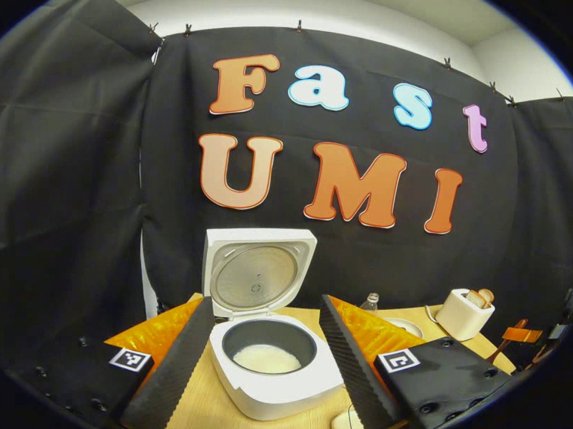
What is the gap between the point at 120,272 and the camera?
0.72 metres

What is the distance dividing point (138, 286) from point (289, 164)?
910 millimetres

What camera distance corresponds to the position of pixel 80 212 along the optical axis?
0.52m

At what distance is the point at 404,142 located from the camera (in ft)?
2.50

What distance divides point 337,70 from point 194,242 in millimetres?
1011

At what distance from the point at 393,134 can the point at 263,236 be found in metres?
0.70

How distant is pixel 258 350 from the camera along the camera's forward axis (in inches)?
18.39

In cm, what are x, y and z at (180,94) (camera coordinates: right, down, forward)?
(-43.3, -57.7, 76.2)

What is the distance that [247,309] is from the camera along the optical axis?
46.8cm

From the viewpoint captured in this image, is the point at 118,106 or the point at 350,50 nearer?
the point at 118,106

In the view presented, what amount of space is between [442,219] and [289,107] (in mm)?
806

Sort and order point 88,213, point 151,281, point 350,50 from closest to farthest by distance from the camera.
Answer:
point 88,213 < point 350,50 < point 151,281

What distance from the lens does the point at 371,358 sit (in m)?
0.07

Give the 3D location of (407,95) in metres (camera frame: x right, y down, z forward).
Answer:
(0.514, -0.548, 0.725)

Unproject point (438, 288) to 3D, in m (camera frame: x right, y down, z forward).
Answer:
(0.733, 0.399, 0.860)

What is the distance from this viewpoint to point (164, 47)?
690 millimetres

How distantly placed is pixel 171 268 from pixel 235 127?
0.75 meters

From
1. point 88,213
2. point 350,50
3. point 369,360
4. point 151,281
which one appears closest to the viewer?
point 369,360

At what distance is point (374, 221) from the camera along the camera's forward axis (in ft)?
2.67

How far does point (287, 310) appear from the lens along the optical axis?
778 millimetres

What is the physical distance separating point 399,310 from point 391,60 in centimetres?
121.9

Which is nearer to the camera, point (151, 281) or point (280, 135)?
point (280, 135)

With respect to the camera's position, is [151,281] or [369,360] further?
[151,281]
